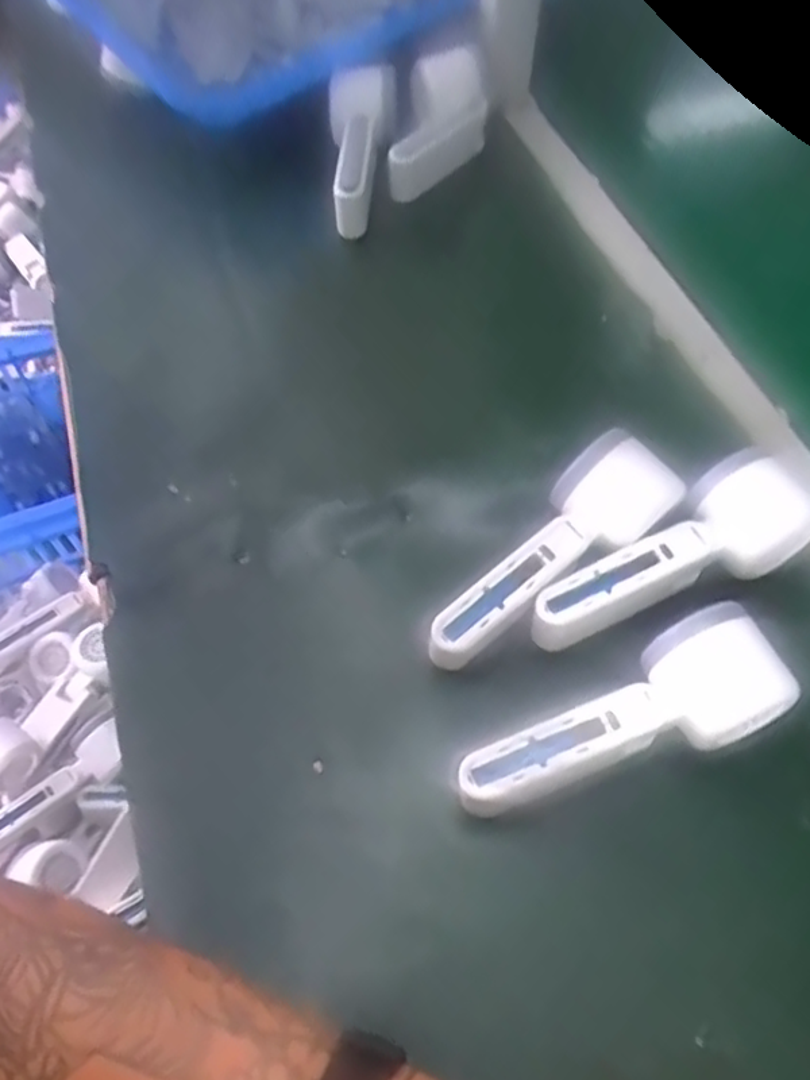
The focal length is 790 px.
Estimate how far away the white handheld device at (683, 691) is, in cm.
37.3
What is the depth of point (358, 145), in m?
0.611
